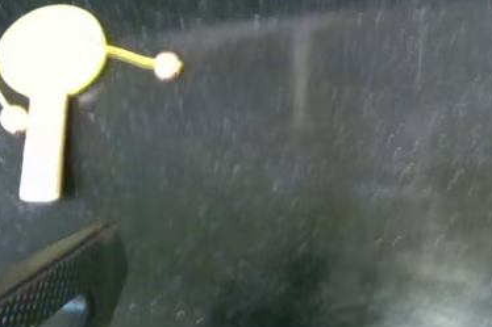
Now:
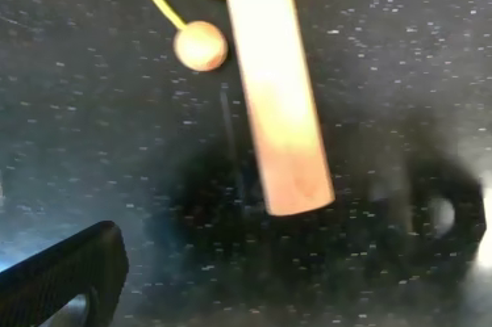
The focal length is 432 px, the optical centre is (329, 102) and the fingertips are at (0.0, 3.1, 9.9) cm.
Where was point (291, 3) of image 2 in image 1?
[66, 103]
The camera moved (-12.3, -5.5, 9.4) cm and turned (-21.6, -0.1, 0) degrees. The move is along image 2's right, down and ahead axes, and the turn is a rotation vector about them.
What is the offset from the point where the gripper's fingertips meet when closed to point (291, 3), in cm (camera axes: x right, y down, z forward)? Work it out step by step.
Same point in image 1: (66, 103)
Lens distortion: small
With the camera's turn undone = (66, 103) rotated by (21.6, 0.1, 0) degrees = (48, -68)
Disparity in x = 48 - 291 = -243 px
Pixels from centre = 48 - 329 = -281 px
Depth = (focal length * move right - pixels from centre * move ahead) / disparity = (432 * (-12.3) - (-281) * 9.4) / (-243) = (-5313.6 - (-2641.4)) / (-243) = -2672.2 / (-243) = 11.0 cm
Right of the camera = (x - centre x) * depth / focal length = (291 - 329) * 11.0 / 432 = -1.0 cm
Down from the camera = (y - centre y) * depth / focal length = (3 - 102) * 11.0 / 432 = -2.5 cm
Offset = (right, down, depth) - fingertips = (-1.0, -2.5, 11.0) - (0.0, 3.1, 9.9) = (-1.0, -5.6, 1.1) cm
Is that point where the fingertips would close? no
